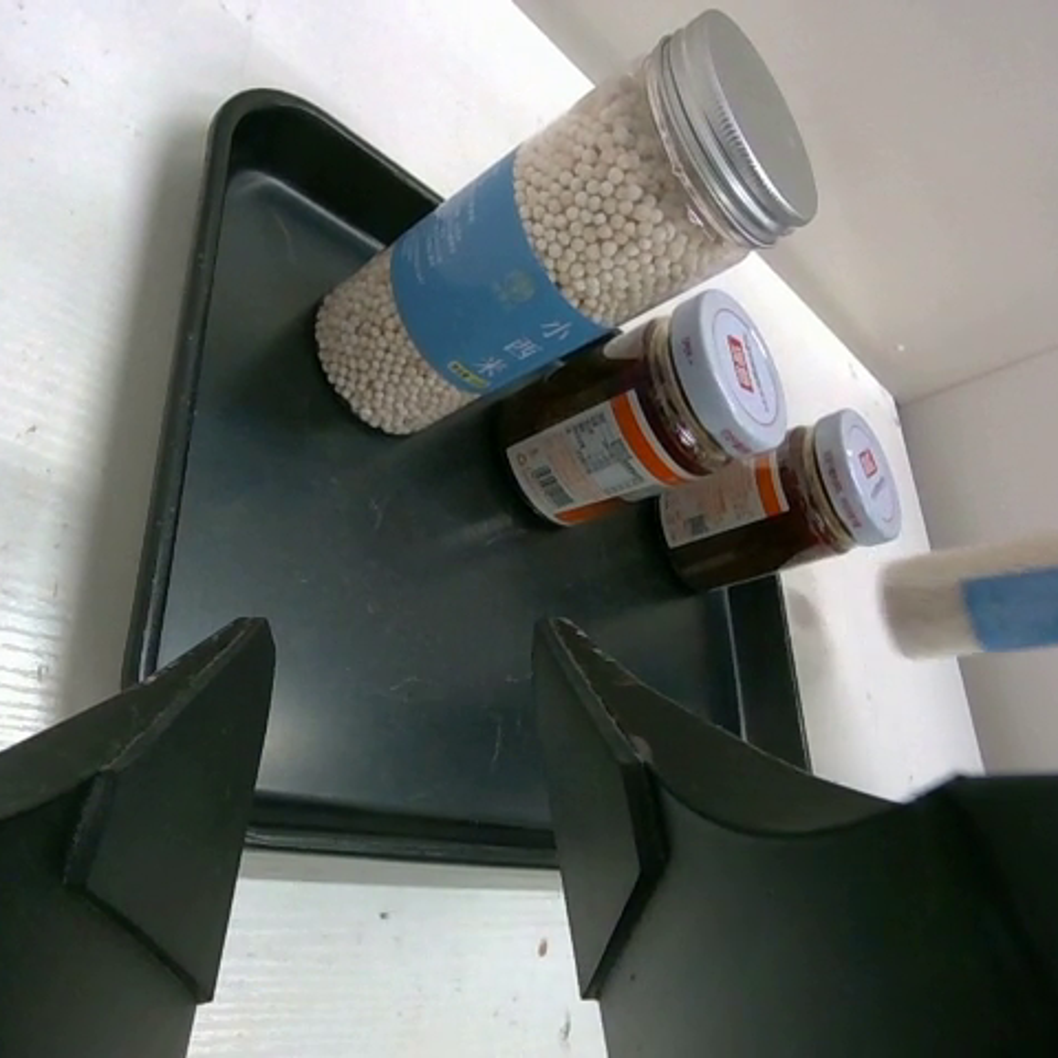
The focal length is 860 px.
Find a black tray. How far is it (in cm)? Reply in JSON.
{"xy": [391, 556], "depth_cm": 28.9}
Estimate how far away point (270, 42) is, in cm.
32.5
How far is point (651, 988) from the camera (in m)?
0.077
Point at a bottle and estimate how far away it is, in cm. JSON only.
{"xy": [818, 497], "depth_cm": 36.2}
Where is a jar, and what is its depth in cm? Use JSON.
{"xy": [671, 175], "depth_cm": 20.8}
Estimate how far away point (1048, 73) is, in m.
0.541
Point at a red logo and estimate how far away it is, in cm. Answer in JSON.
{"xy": [735, 342], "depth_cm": 30.3}
